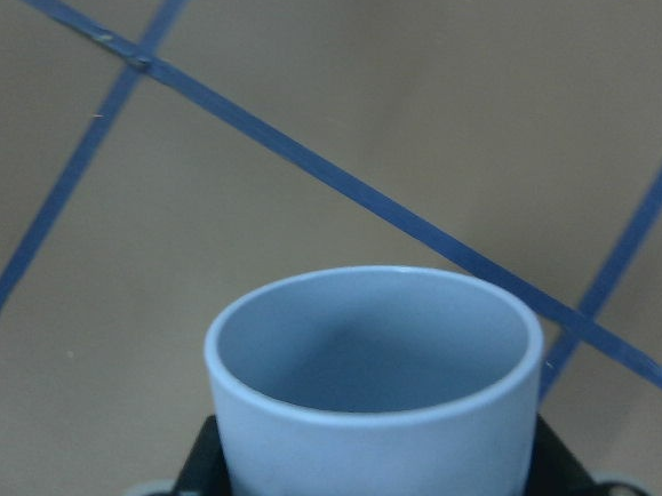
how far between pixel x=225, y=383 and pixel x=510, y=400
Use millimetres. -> Estimated: 76 mm.
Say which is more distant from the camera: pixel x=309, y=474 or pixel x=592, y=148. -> I think pixel x=592, y=148.
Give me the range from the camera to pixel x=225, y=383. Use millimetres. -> About 120 mm.
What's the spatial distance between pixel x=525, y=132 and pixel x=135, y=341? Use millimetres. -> Somewhere around 215 mm.
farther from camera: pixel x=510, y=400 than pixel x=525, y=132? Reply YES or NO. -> NO
